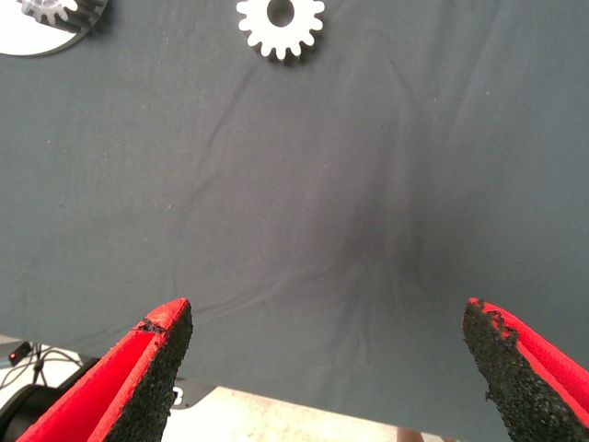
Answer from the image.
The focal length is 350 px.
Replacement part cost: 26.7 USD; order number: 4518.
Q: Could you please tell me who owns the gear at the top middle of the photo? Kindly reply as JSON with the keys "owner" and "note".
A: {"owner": null, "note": "The photo can't show who owns the gear."}
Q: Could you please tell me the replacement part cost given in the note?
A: 26.7 USD
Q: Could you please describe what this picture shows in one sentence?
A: A gripper with red and black fingers is held over a dark cloth, with a pale gear near the top edge and another gear by a round white object in the top left corner.
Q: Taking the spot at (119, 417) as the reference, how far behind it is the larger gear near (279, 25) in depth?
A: 0.151 meters
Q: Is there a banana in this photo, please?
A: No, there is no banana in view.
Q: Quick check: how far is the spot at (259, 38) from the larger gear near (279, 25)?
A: 0.018 meters
